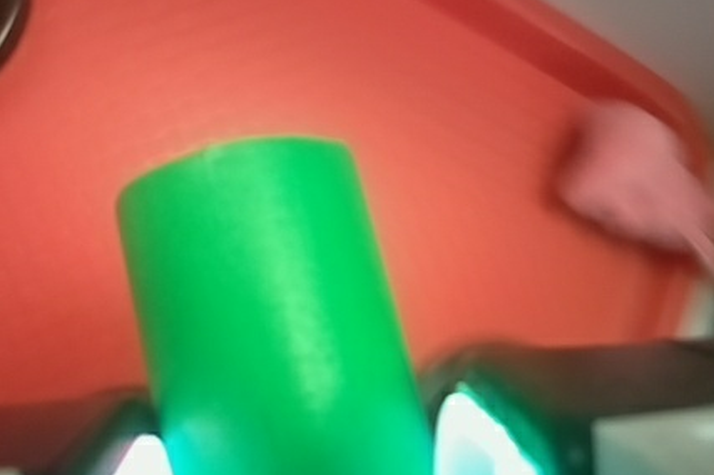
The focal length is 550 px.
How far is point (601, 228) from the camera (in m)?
0.24
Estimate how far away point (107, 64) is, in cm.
19.1
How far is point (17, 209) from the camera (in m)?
0.18
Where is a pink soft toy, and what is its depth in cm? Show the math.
Location: (626, 179)
Edges: (635, 237), (678, 141)
Apparent span = √((678 - 635)² + (237 - 141)²) = 105 px
Physical span ≈ 4.2 cm
Distance from the camera = focal length · physical span / apparent span = 550 · 4.2 / 105 = 22.0 cm
